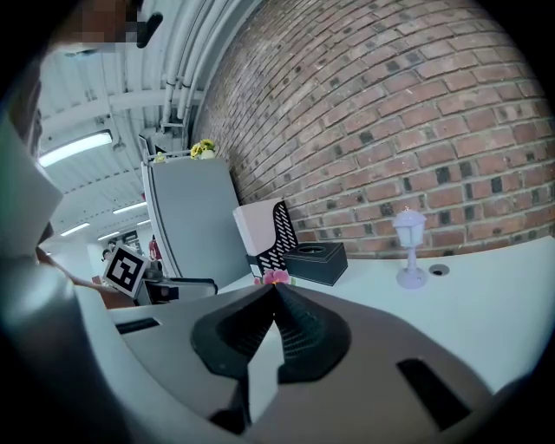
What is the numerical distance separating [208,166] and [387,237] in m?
1.023

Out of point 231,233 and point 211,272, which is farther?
point 231,233

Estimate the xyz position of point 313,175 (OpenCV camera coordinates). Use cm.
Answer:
(14.3, -17.7, 50.2)

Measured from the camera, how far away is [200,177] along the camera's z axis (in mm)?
743

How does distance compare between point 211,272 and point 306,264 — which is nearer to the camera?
point 306,264

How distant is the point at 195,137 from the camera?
159.4cm

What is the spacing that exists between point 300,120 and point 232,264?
2.817 feet

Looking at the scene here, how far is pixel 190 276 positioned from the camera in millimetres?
616

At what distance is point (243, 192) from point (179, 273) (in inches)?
26.40

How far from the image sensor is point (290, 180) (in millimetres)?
595

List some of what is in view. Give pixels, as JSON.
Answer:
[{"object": "flowers", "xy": [276, 277]}]

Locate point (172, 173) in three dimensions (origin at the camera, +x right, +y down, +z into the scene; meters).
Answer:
(-0.628, -0.276, 0.627)

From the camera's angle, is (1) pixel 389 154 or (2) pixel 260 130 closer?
(1) pixel 389 154

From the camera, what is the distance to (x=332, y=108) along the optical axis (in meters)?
0.357

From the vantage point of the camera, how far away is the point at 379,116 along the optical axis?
0.268m

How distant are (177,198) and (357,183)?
2.888 feet

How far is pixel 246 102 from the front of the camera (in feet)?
2.106

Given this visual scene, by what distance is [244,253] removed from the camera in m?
0.855
